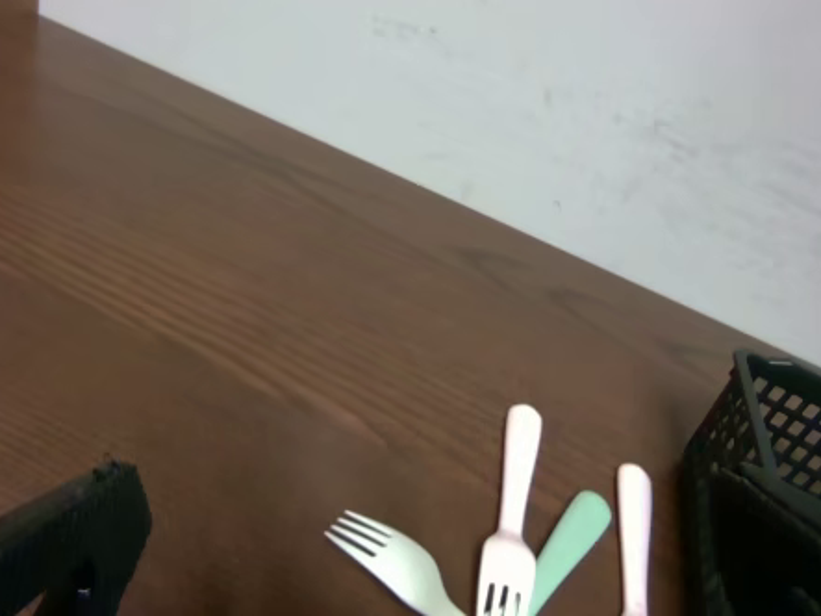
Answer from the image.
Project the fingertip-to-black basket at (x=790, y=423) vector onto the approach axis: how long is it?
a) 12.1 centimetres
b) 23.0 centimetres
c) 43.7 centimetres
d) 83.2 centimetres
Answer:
b
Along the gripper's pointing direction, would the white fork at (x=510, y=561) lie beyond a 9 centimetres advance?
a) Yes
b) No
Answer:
a
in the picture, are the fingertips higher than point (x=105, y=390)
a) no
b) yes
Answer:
a
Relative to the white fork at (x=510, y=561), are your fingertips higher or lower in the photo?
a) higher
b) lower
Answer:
a
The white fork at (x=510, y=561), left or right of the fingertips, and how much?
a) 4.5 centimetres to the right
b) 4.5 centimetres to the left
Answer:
a
